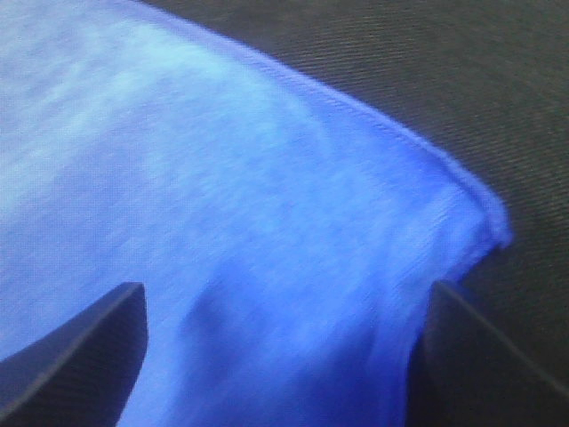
From the spot at pixel <548, 318> to the blue cloth at pixel <268, 223> it is 3.7 inches.
The camera is separated from the blue cloth at pixel <268, 223> by 5.9 inches.
In this image, the depth of the spot at pixel <13, 272> is roughly 5.8 inches.
The estimated depth of the spot at pixel <546, 167> from the camera is 6.2 inches.
The camera sees the spot at pixel <524, 124> at a depth of 6.4 inches.
Between the spot at pixel <14, 186> and the spot at pixel <175, 381>, the more distant from the lens is the spot at pixel <14, 186>.
